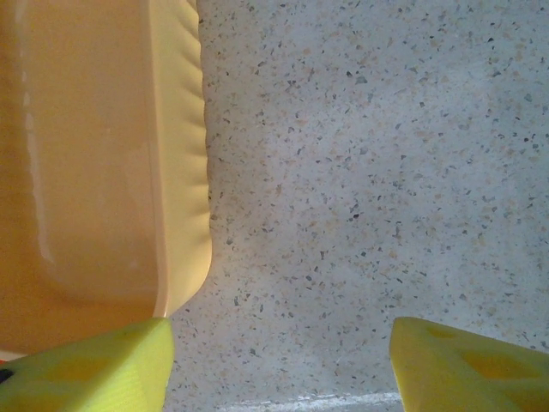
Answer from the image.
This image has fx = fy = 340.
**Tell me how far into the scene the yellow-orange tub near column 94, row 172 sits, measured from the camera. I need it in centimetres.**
~21.3 cm

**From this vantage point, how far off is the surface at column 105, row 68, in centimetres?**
~20.4 cm

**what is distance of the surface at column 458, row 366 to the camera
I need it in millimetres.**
~64 mm

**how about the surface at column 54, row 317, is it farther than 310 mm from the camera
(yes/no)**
no

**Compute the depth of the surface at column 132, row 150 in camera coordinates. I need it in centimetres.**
~20.5 cm

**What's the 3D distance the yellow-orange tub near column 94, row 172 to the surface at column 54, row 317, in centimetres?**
~9.1 cm

